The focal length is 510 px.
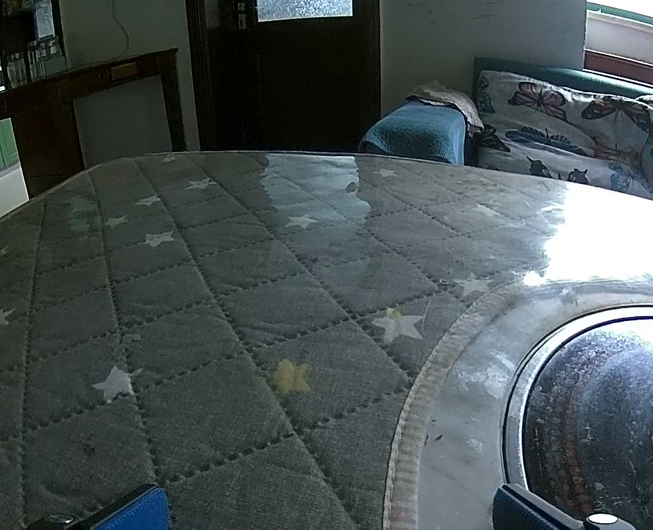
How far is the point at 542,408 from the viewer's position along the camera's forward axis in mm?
191

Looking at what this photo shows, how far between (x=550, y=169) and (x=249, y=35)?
5.138 ft

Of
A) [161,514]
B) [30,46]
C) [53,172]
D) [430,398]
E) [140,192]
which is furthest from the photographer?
[53,172]

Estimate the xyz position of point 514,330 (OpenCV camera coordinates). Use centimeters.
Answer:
(9.4, 3.0, 24.0)

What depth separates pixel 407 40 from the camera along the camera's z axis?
6.069ft

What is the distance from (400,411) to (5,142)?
13.272ft

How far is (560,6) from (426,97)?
2.295ft

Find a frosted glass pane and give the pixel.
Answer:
[291, 13]

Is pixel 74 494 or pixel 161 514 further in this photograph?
pixel 74 494

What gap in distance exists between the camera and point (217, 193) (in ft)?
1.435

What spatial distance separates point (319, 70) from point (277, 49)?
0.251 meters

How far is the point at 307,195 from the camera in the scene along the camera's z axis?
0.416m

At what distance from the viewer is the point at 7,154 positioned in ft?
10.913

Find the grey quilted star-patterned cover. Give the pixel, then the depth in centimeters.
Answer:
[124, 324], 25.7 centimeters

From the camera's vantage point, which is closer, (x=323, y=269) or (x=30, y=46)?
(x=323, y=269)

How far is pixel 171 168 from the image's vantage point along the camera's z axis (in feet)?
1.739

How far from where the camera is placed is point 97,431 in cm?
18.6

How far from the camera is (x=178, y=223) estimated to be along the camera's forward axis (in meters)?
0.381

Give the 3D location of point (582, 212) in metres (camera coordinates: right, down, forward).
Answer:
(0.209, -0.052, 0.381)
